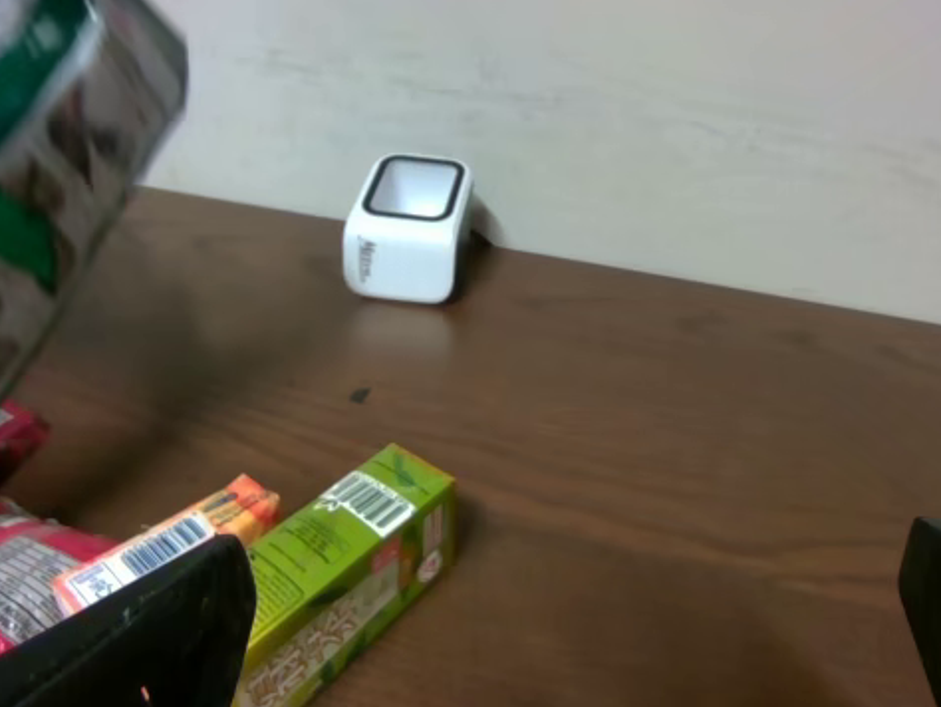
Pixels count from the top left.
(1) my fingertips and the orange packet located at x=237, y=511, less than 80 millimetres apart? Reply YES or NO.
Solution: NO
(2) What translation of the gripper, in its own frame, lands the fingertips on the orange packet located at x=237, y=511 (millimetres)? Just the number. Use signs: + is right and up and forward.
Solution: -124, -85, 122
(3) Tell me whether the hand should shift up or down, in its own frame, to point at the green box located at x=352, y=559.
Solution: down
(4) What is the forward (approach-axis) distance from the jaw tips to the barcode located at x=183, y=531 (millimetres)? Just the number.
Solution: 108
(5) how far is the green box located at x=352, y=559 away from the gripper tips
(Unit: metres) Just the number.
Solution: 0.156
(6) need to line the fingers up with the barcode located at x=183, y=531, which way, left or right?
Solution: left
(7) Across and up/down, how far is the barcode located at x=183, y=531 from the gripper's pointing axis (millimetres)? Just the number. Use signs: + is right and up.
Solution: -136, -83
